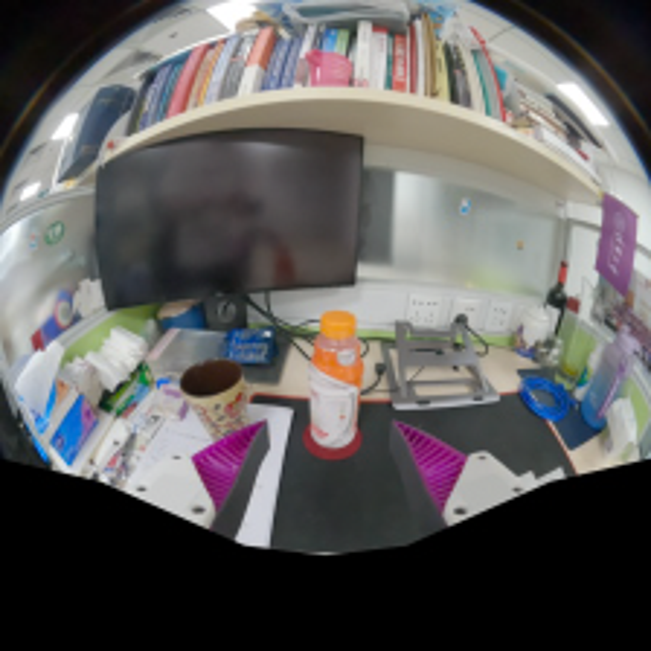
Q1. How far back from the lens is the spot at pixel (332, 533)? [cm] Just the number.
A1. 21.3

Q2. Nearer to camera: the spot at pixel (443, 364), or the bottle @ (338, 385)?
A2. bottle @ (338, 385)

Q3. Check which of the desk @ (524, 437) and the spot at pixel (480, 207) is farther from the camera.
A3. spot at pixel (480, 207)

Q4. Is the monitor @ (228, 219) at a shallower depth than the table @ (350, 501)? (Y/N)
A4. N

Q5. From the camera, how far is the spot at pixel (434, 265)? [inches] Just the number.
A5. 21.8

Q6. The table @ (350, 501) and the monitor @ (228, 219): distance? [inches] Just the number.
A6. 18.9

